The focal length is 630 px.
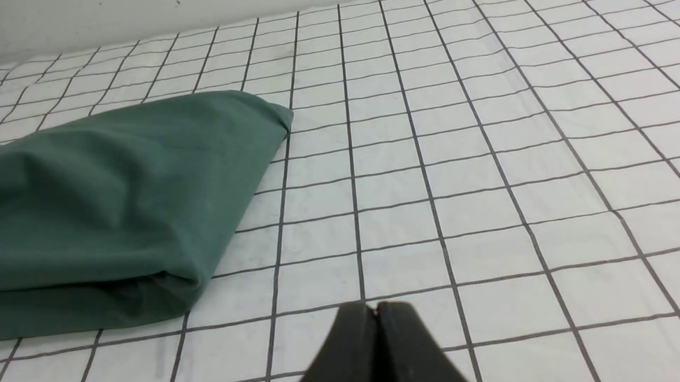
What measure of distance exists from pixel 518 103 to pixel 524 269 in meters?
0.178

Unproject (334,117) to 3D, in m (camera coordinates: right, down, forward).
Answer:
(-0.005, -0.058, 0.502)

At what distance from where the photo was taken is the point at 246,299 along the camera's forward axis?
0.351 metres

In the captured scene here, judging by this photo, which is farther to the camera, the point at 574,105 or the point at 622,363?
the point at 574,105

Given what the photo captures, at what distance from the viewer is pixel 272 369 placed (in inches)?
12.13

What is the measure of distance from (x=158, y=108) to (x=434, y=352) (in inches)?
15.74

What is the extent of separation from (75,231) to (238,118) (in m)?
0.136

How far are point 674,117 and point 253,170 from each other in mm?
284

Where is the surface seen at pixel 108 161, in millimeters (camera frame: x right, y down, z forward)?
(-141, -18, 392)

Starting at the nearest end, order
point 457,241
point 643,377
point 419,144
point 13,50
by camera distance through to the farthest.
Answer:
point 643,377
point 457,241
point 419,144
point 13,50

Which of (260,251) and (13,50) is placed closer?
(260,251)

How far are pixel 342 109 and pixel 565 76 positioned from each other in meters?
0.176

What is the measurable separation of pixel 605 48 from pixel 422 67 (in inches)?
5.88

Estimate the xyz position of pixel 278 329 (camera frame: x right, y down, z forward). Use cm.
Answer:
(-3.2, 7.1, 32.8)

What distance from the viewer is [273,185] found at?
1.443 ft

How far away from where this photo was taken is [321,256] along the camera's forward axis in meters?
0.368

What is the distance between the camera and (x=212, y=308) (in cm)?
35.1

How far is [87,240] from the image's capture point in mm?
365

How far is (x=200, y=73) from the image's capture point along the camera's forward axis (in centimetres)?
63.0

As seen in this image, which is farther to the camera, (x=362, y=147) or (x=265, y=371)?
(x=362, y=147)

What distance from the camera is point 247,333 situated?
13.02 inches

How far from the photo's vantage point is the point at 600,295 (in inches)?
11.91

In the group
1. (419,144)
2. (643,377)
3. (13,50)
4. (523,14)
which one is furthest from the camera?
(13,50)
